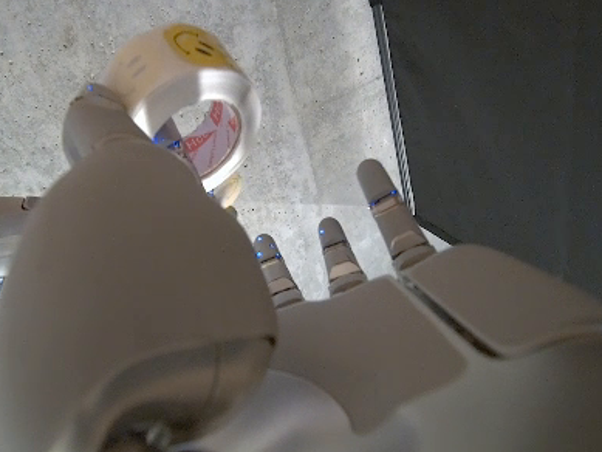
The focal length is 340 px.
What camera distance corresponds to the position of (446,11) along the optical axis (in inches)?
26.10

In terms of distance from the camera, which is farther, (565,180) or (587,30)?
(565,180)

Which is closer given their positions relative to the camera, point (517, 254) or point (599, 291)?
point (599, 291)

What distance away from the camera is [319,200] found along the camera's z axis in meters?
1.022

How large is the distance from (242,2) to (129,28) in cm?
24.3

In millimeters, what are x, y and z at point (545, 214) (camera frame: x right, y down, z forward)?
(414, -19, 681)

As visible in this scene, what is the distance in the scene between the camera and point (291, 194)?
3.178ft

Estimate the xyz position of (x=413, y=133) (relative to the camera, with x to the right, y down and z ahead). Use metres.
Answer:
(0.262, -0.205, 0.889)

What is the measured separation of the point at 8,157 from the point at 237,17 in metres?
0.557

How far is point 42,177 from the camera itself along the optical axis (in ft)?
2.192

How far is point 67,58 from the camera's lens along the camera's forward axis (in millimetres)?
613

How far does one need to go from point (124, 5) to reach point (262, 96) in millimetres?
337

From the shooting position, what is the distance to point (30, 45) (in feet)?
1.902

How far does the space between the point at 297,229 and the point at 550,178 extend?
573mm

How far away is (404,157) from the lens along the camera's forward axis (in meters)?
0.969

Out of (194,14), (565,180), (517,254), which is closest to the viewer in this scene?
(565,180)

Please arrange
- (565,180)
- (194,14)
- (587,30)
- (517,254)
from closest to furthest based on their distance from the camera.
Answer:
1. (587,30)
2. (565,180)
3. (194,14)
4. (517,254)

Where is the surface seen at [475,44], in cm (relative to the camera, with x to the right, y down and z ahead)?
(28.8, -28.4, 64.3)

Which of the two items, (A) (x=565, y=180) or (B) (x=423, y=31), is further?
(B) (x=423, y=31)

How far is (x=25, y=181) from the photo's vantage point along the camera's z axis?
0.657 metres

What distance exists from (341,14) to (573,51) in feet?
1.559

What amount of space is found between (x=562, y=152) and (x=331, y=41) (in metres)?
0.509

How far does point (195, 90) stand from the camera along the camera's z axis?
4.68 inches
